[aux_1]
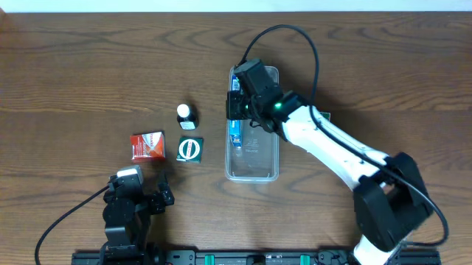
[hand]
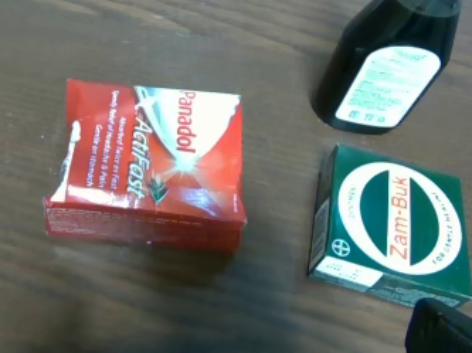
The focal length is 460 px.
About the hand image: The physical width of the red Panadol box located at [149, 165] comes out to 7.7 cm.
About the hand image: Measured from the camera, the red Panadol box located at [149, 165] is 19.7 cm away.
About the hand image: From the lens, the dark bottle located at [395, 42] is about 20.8 cm away.
